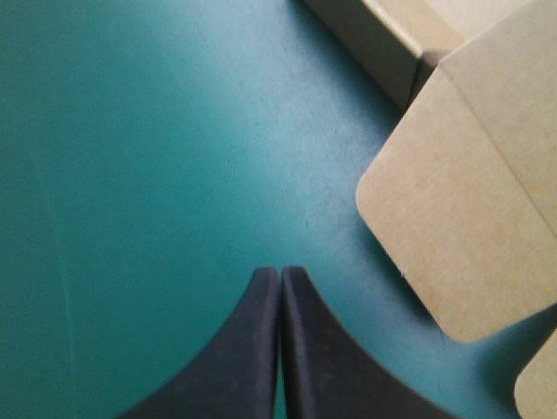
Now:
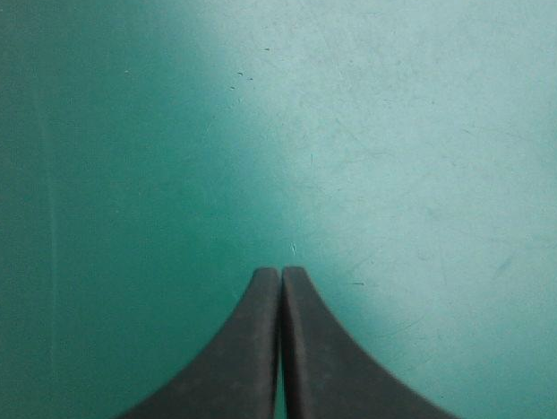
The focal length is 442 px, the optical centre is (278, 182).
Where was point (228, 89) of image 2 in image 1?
[224, 162]
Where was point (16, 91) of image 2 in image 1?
[23, 176]
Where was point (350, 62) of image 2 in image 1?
[335, 131]
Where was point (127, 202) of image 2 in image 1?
[135, 277]
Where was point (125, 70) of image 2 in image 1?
[126, 149]
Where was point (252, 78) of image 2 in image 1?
[245, 151]
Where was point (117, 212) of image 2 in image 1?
[126, 287]
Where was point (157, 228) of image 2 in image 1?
[164, 300]
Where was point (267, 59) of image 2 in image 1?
[258, 132]
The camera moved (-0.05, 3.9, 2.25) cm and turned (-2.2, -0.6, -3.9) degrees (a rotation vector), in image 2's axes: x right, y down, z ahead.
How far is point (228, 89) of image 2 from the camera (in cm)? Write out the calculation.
Match in image 1: (224, 162)
Lens distortion: small
Corrected for the turn = (224, 162) rotated by (2.2, 0.6, 3.9) degrees = (231, 142)
Parallax in y = 142 - 89 = 53 px
Pixels from centre = 142 - 182 = -40 px
Depth = (focal length · move down - pixels from centre · move ahead) / parallax = (442 · 3.9 - (-40) · 2.25) / 53 = (1723.8 - (-90)) / 53 = 1813.8 / 53 = 34.2 cm
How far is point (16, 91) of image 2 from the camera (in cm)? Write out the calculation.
Match in image 1: (23, 176)
Lens distortion: small
Corrected for the turn = (23, 176) rotated by (2.2, 0.6, 3.9) degrees = (30, 142)
Parallax in y = 142 - 91 = 51 px
Pixels from centre = 142 - 182 = -40 px
Depth = (focal length · move down - pixels from centre · move ahead) / parallax = (442 · 3.9 - (-40) · 2.25) / 51 = (1723.8 - (-90)) / 51 = 1813.8 / 51 = 35.6 cm
